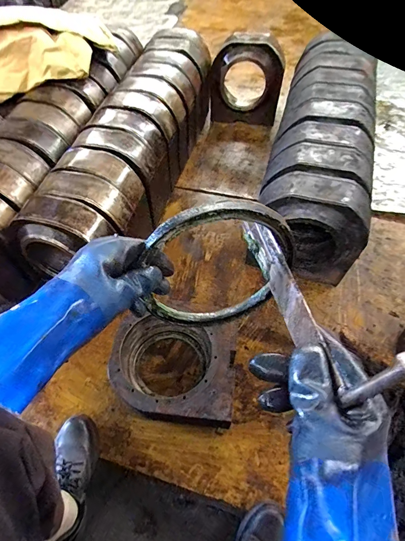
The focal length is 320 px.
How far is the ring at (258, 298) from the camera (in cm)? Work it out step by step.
Opposite edges: (141, 261), (292, 261)
Actual size: about 18.9 cm
Apparent size = 292 - 141 = 151 px
Distance from the camera = focal length * actual size / apparent size = 320 * 18.9 / 151 = 40.1 cm
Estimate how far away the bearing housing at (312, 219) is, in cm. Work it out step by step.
Opposite edges: (316, 173), (316, 281)
Actual size: about 29.5 cm
Apparent size = 281 - 173 = 108 px
Distance from the camera = focal length * actual size / apparent size = 320 * 29.5 / 108 = 87.4 cm
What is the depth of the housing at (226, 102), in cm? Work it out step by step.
Opposite edges: (248, 32), (248, 124)
Actual size: about 38.3 cm
Apparent size = 124 - 32 = 92 px
Distance from the camera = focal length * actual size / apparent size = 320 * 38.3 / 92 = 133.2 cm
